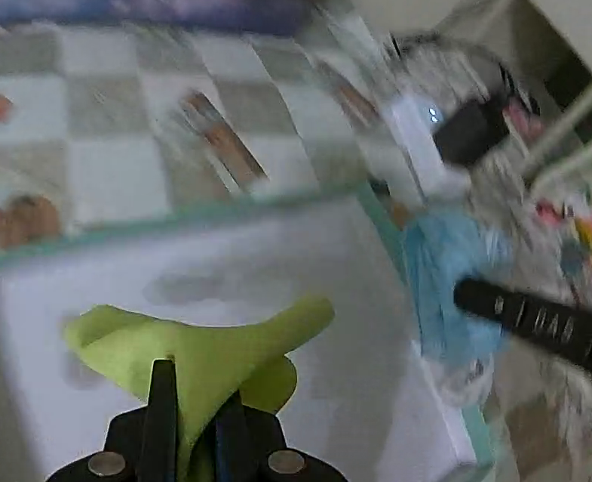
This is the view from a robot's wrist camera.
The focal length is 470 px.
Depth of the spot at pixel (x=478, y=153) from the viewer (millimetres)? 410
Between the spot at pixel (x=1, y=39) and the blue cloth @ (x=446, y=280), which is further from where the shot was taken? spot at pixel (x=1, y=39)
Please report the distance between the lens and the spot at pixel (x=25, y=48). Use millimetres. 300
